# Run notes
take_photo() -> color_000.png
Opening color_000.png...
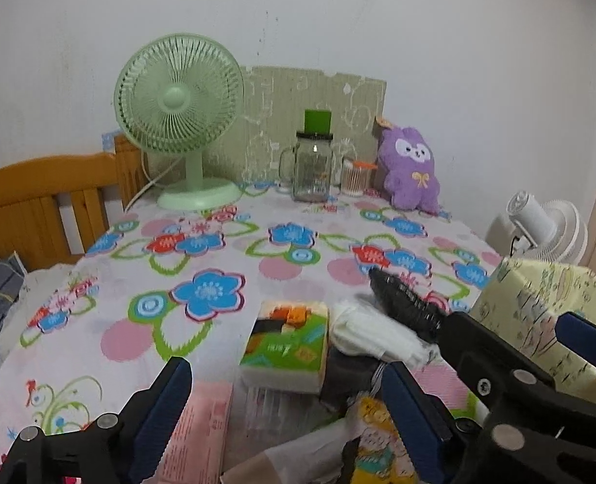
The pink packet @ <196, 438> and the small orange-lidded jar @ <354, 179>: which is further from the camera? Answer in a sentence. Looking at the pink packet @ <196, 438> and the small orange-lidded jar @ <354, 179>, the one further back is the small orange-lidded jar.
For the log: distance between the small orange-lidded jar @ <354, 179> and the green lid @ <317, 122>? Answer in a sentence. The estimated distance from the green lid @ <317, 122> to the small orange-lidded jar @ <354, 179> is 0.166m.
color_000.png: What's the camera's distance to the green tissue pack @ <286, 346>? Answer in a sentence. Measured from the camera, the green tissue pack @ <286, 346> is 0.188m away.
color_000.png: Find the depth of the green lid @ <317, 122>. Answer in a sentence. The z-distance from the camera to the green lid @ <317, 122> is 0.541m.
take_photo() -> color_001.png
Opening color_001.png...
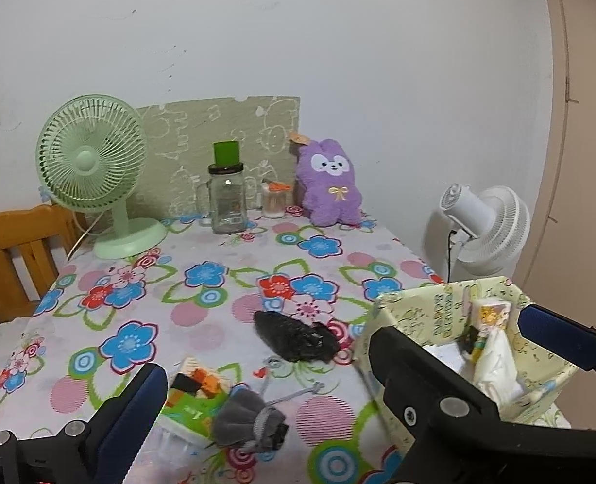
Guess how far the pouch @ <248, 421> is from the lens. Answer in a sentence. The camera sees the pouch @ <248, 421> at a depth of 0.206m.
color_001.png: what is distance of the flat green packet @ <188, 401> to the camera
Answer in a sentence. Measured from the camera, the flat green packet @ <188, 401> is 0.212m away.
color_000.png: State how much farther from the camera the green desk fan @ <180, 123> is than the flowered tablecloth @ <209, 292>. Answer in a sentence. The green desk fan @ <180, 123> is more remote from the camera than the flowered tablecloth @ <209, 292> by 0.108m.
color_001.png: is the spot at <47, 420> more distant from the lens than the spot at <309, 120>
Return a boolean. False
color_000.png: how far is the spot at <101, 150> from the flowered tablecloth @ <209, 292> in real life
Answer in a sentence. The distance from the flowered tablecloth @ <209, 292> to the spot at <101, 150> is 0.567m.
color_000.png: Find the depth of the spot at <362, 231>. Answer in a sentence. The camera is separated from the spot at <362, 231> by 0.488m.
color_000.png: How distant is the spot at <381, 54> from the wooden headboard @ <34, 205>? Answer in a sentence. The 3D distance between the wooden headboard @ <34, 205> and the spot at <381, 54> comes to 0.988m.
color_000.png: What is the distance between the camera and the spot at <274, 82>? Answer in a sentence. The depth of the spot at <274, 82> is 0.613m.
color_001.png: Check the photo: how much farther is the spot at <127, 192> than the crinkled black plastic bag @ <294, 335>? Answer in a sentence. From the camera, the spot at <127, 192> is more distant than the crinkled black plastic bag @ <294, 335> by 0.175m.
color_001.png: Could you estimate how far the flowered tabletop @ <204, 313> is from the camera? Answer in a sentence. The depth of the flowered tabletop @ <204, 313> is 0.383m.
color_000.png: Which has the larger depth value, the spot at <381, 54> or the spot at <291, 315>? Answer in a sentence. Looking at the spot at <381, 54> and the spot at <291, 315>, the one further back is the spot at <381, 54>.
